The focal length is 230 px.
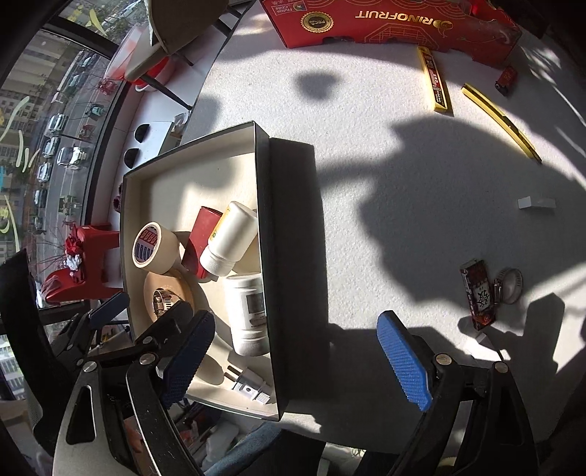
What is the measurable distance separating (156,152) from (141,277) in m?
0.68

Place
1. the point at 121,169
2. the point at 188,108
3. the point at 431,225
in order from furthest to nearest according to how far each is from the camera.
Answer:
the point at 121,169, the point at 188,108, the point at 431,225

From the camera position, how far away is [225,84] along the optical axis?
218mm

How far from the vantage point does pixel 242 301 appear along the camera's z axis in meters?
0.17

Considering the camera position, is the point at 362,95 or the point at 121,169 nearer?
the point at 362,95

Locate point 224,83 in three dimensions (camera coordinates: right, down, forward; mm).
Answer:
(-89, -210, 218)

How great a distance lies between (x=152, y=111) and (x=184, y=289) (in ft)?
4.45

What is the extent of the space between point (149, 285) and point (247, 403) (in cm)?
17.6

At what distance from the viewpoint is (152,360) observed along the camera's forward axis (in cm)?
7.0

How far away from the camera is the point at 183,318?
134mm

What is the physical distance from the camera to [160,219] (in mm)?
240

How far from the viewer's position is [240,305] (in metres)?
0.17

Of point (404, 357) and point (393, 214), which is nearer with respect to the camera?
point (404, 357)

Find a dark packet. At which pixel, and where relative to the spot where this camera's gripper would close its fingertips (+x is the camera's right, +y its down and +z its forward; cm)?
(478,294), offset (16.0, 0.3, 1.8)

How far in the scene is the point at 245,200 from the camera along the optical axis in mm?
208

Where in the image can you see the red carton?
(396, 22)

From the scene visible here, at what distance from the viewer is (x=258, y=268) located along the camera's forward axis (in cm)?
20.6

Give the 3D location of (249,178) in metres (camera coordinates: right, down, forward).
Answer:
(-0.043, -0.068, 0.206)

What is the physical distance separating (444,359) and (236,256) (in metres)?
0.16

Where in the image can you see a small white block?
(536,202)
